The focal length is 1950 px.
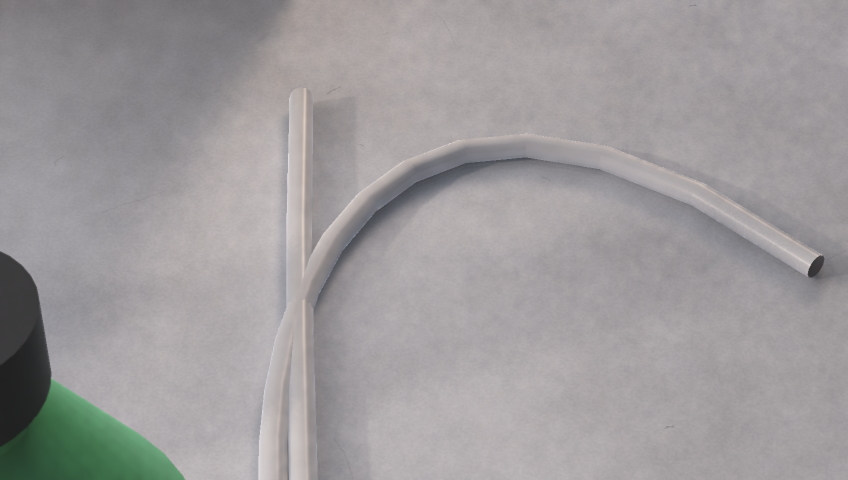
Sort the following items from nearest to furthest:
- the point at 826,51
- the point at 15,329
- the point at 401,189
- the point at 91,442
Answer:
the point at 15,329 → the point at 91,442 → the point at 401,189 → the point at 826,51

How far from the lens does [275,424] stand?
0.447 meters

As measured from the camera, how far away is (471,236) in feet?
1.670

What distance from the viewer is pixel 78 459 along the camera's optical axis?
0.265 metres

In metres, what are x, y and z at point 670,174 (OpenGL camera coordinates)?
(0.066, 0.017, -0.519)

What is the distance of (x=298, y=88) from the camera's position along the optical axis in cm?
54.8

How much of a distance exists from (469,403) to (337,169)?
0.096m

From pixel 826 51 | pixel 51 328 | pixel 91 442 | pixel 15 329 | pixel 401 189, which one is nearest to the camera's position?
pixel 15 329

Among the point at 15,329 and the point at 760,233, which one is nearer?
the point at 15,329

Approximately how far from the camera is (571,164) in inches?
20.88

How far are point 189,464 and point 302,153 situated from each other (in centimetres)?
11.1

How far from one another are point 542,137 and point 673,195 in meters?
0.040

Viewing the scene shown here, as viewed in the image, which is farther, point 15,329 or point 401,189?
point 401,189

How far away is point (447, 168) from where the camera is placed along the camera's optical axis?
0.527 meters

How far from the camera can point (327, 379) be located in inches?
18.43

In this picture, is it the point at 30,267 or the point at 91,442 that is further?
the point at 30,267

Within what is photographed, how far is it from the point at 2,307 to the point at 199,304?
9.32 inches

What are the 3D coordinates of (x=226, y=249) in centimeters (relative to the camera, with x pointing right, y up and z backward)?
(-5.1, -0.2, -50.5)

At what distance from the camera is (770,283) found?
495mm

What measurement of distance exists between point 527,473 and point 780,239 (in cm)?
10.2

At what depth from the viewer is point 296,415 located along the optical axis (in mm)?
450

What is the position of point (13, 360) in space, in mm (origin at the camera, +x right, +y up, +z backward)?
(-52, -15, -246)

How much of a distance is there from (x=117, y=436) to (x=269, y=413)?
0.562 feet
